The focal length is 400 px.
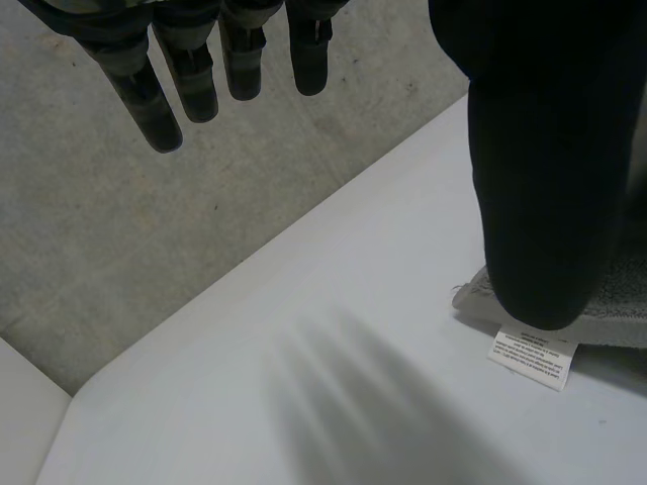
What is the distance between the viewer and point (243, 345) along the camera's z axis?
1.344 feet

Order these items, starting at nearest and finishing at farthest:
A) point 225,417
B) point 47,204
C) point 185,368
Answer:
point 225,417 → point 185,368 → point 47,204

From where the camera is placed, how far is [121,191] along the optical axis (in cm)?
59.1

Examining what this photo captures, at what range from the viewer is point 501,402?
20.4 cm

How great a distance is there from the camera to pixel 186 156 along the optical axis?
2.015 feet

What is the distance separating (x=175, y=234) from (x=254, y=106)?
0.241m

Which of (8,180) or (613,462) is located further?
(8,180)

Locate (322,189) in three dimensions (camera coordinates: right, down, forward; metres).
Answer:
(-0.003, -0.100, 0.705)

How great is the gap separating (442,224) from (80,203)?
1.663 ft

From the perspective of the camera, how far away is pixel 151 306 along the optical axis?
0.636m

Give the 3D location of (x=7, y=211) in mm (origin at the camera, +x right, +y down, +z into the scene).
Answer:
(-439, -47, 544)

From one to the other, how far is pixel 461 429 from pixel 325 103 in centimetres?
58.8

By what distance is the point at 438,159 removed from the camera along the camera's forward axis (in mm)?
553

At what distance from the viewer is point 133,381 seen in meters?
0.496

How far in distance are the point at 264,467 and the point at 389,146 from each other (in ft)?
1.977

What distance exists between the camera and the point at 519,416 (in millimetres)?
193

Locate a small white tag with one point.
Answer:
(533,356)

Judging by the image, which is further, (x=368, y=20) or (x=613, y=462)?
(x=368, y=20)
